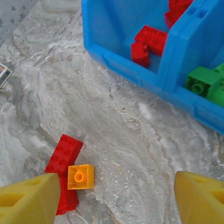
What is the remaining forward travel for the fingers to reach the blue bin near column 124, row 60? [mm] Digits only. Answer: 192
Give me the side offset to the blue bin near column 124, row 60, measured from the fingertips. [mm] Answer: right 12
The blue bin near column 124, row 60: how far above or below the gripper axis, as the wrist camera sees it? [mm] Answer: up 28
